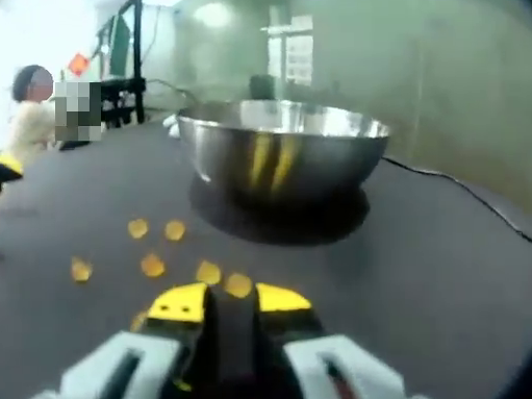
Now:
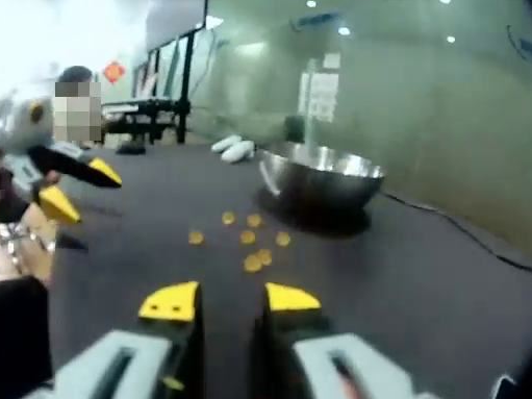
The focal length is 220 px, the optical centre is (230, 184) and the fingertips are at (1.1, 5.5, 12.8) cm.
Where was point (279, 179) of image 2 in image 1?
[207, 157]
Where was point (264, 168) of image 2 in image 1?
[190, 142]
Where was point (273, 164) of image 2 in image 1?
[196, 134]
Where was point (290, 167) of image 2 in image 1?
[224, 135]
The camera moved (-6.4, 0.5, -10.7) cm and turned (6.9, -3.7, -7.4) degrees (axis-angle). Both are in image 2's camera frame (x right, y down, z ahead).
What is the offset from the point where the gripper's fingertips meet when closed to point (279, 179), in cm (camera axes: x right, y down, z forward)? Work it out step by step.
In image 1: (207, 157)
Lens distortion: small
Corrected for the turn = (207, 157) rotated by (-6.9, 3.7, 7.4) degrees = (223, 182)
Shift in x = 223 - 279 = -56 px
Pixels from centre = 223 - 230 = -7 px
Depth = (focal length * move right - pixels from centre * move ahead) / shift = (220 * (-6.4) - (-7) * (-10.7)) / (-56) = (-1408 - 74.9) / (-56) = -1482.9 / (-56) = 26.5 cm
Right of the camera = (x - centre x) * depth / focal length = (279 - 230) * 26.5 / 220 = 5.9 cm
Down from the camera = (y - centre y) * depth / focal length = (179 - 184) * 26.5 / 220 = -0.6 cm
Offset = (right, down, depth) - fingertips = (5.9, -0.6, 26.5) - (1.1, 5.5, 12.8) = (4.8, -6.1, 13.7) cm
Between the fingers? no
